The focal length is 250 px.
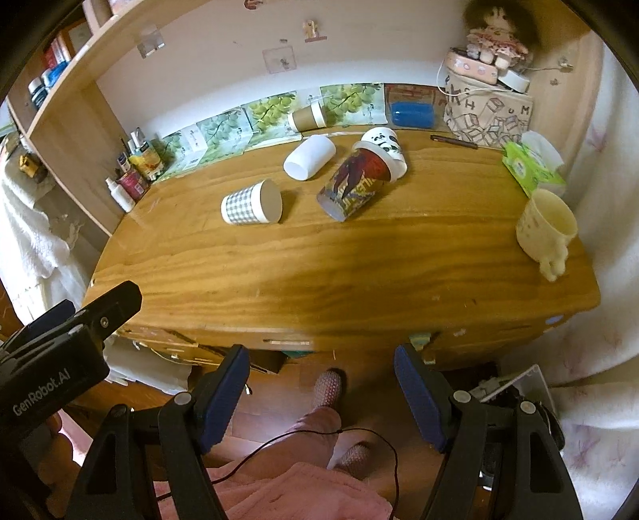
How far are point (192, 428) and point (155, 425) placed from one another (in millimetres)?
15

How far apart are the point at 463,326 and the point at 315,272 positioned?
0.207 meters

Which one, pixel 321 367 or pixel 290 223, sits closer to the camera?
pixel 290 223

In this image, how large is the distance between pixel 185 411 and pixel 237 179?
51.2 cm

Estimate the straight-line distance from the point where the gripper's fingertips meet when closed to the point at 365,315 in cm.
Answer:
17.0

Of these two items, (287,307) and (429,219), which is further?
(429,219)

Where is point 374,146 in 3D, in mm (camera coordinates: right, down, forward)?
(76, -200, 319)

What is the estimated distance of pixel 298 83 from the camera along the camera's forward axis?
1.481ft

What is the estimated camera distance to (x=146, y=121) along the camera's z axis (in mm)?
480

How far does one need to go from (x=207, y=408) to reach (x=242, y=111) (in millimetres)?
682

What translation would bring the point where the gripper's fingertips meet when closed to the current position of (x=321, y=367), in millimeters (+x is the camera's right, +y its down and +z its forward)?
(-8, 312, 840)

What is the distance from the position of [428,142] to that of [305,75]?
329 millimetres

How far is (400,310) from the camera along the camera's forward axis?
0.940 ft

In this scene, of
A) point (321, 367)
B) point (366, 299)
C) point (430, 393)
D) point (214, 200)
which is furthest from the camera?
point (321, 367)

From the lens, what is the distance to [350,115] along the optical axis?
0.528 metres

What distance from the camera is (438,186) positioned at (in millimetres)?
375

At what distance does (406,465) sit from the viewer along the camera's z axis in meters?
0.722

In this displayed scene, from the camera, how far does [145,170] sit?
545 mm

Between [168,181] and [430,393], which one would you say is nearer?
[430,393]

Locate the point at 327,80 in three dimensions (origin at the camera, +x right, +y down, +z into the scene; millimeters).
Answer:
(9, -480, 443)

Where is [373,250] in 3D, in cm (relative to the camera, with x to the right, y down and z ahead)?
(6.8, -4.3, 33.3)

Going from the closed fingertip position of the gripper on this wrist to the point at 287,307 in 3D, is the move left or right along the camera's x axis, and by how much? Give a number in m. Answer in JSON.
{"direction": "left", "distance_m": 0.047}

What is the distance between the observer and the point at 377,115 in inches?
20.38

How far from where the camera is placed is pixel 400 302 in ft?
0.957

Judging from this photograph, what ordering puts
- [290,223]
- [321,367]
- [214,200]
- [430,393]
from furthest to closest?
[321,367] > [214,200] > [290,223] > [430,393]

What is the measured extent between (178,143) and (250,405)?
1031 millimetres

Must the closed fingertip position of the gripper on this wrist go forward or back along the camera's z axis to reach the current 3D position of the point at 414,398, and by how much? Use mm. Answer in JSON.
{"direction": "back", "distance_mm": 41}
